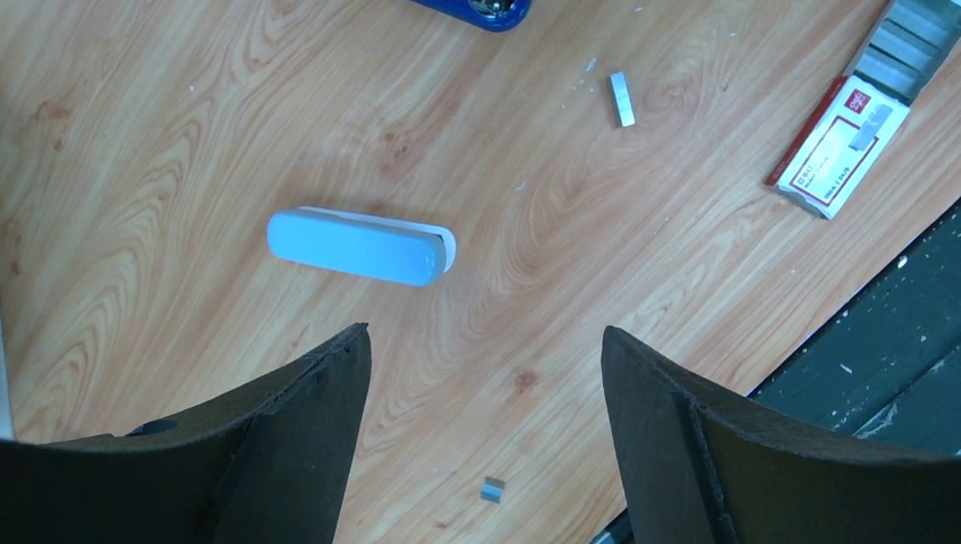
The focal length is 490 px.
Question: Lateral shift needed to align the end effector with the box at x=862, y=110?
Options: 20.2 cm left | 20.2 cm right
Answer: 20.2 cm right

Question: If we only count the gripper's forward direction, how far is the box at x=862, y=110 from the fingertips?
Options: 9.0 cm | 3.1 cm | 5.3 cm | 15.3 cm
Answer: 15.3 cm

